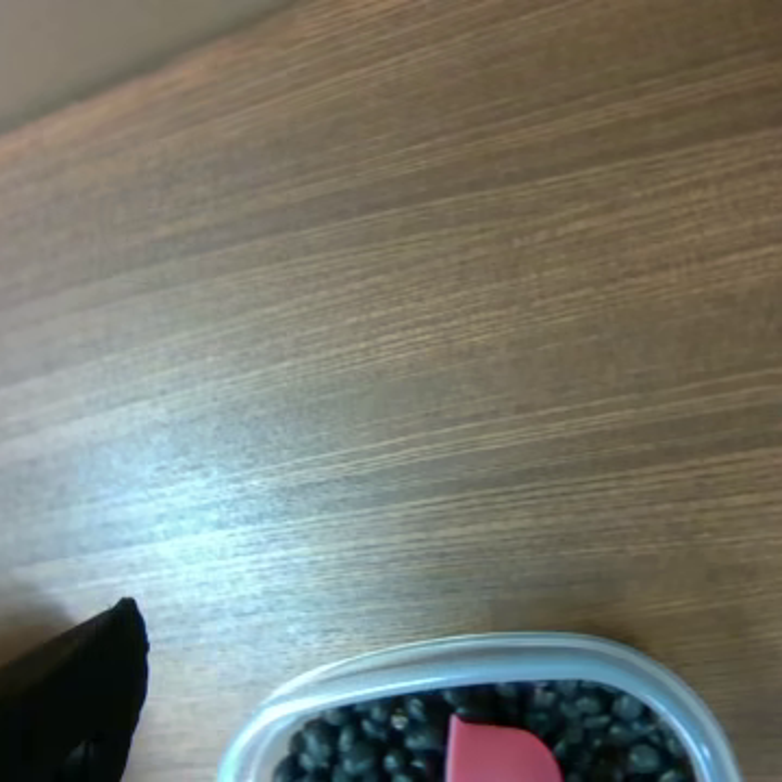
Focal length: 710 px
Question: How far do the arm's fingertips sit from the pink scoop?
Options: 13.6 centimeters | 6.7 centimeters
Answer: 13.6 centimeters

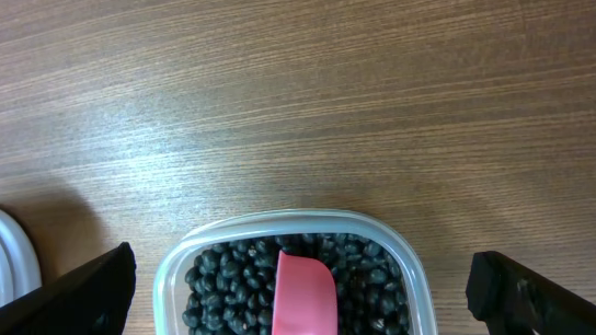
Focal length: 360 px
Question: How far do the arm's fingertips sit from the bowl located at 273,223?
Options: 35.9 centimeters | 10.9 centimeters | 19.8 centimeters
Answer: 10.9 centimeters

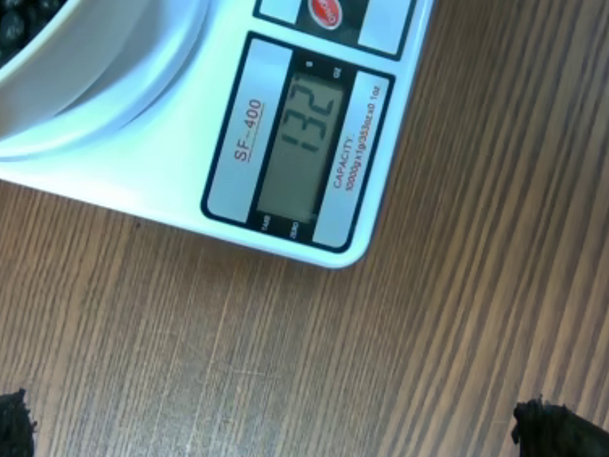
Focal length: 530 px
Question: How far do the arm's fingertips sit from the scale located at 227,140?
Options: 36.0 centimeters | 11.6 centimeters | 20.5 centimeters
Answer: 11.6 centimeters

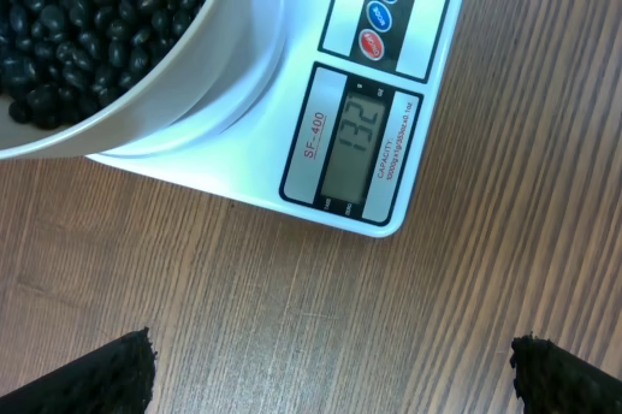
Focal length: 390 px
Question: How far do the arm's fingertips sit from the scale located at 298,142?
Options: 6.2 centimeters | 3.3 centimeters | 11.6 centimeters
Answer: 11.6 centimeters

